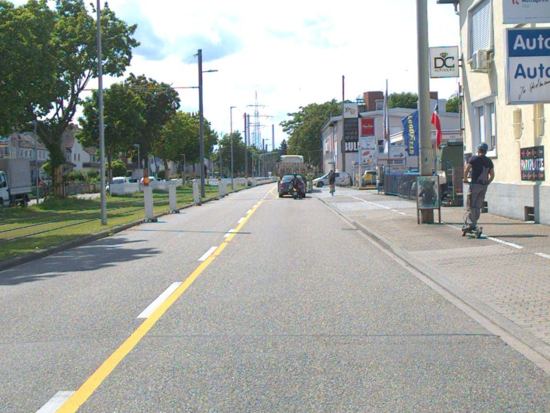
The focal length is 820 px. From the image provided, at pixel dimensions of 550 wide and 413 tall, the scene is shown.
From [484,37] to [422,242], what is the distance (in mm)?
10327

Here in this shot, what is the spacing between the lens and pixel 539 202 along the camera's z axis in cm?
2006

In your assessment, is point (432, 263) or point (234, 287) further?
point (432, 263)

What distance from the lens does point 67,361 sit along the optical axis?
6.69 m

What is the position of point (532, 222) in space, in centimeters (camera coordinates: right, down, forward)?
(645, 37, 2042)

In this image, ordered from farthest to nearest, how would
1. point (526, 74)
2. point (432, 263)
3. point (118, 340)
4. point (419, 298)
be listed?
1. point (526, 74)
2. point (432, 263)
3. point (419, 298)
4. point (118, 340)

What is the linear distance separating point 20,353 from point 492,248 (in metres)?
10.2

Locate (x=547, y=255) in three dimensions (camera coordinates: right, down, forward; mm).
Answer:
(4436, 768, 13328)

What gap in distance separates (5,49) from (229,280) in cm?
3159

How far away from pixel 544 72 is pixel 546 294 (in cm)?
938

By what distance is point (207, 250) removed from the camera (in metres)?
16.6

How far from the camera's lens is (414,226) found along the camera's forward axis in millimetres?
21714

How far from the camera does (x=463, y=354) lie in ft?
22.3

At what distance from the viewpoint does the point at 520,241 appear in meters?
15.9

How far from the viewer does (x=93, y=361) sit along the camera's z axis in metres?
6.68

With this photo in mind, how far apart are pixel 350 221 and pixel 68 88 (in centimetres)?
2964

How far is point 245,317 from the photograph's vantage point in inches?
342

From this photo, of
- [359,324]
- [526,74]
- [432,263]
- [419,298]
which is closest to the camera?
[359,324]

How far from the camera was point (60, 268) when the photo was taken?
48.4 ft

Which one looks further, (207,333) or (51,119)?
(51,119)

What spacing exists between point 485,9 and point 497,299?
17141mm

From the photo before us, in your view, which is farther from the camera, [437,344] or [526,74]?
[526,74]

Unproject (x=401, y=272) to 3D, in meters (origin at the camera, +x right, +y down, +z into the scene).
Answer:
(1.97, 0.97, 12.83)
